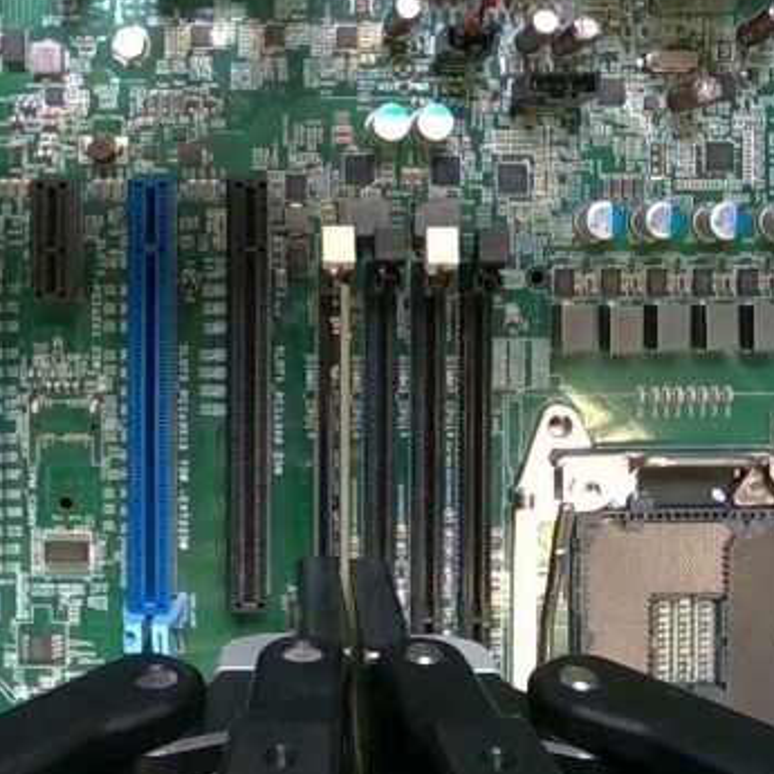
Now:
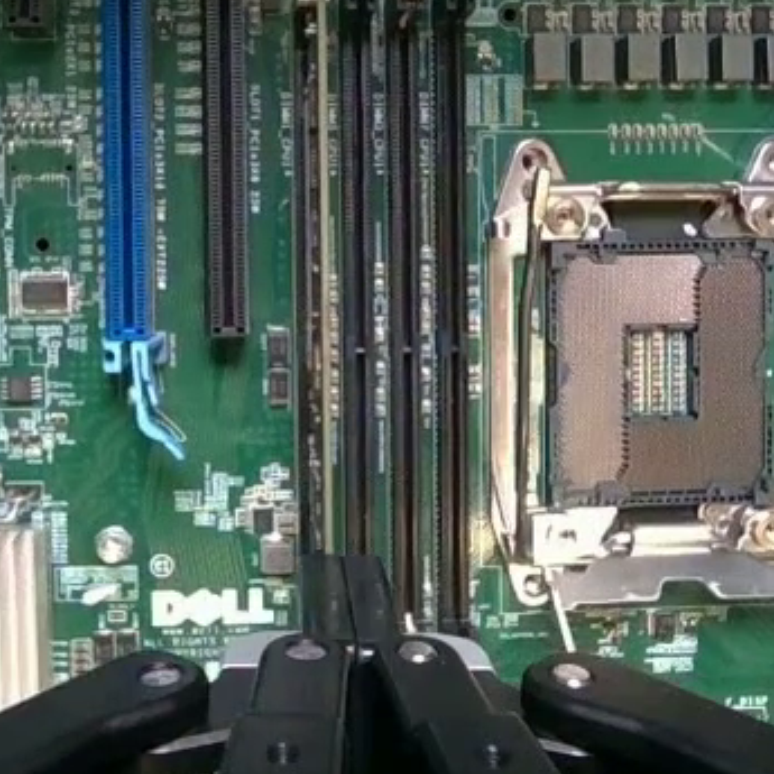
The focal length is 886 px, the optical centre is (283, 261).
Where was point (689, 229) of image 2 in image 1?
[718, 495]
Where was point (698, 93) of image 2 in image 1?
[729, 357]
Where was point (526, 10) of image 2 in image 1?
[554, 273]
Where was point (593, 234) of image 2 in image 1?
[619, 502]
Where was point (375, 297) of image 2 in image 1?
[397, 560]
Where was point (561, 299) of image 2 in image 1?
[586, 567]
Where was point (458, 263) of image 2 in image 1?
[482, 527]
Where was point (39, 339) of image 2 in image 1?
[60, 597]
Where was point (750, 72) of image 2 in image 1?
out of view
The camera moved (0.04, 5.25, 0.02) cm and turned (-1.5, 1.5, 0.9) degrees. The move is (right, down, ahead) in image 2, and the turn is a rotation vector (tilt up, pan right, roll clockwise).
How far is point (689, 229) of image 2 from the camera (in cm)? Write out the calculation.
Same point in image 1: (718, 495)
Lens distortion: small
Without the rotation = (718, 495) rotated by (1.5, -1.5, -0.9) degrees = (690, 461)
Shift in y = 461 − 229 = 232 px
Pixels from centre = 461 − 261 = 200 px
Depth = (focal length × move down − pixels from centre × move ahead) ÷ shift = (886 × 5.25 − 200 × 0.02) ÷ 232 = (4651.5 − 4) ÷ 232 = 4647.5 ÷ 232 = 20.0 cm
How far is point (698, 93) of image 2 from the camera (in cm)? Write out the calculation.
Same point in image 1: (729, 357)
Lens distortion: small
Without the rotation = (729, 357) rotated by (1.5, -1.5, -0.9) degrees = (701, 326)
Shift in y = 326 − 93 = 233 px
Pixels from centre = 326 − 261 = 65 px
Depth = (focal length × move down − pixels from centre × move ahead) ÷ shift = (886 × 5.25 − 65 × 0.02) ÷ 233 = (4651.5 − 1.3) ÷ 233 = 4650.2 ÷ 233 = 20.0 cm
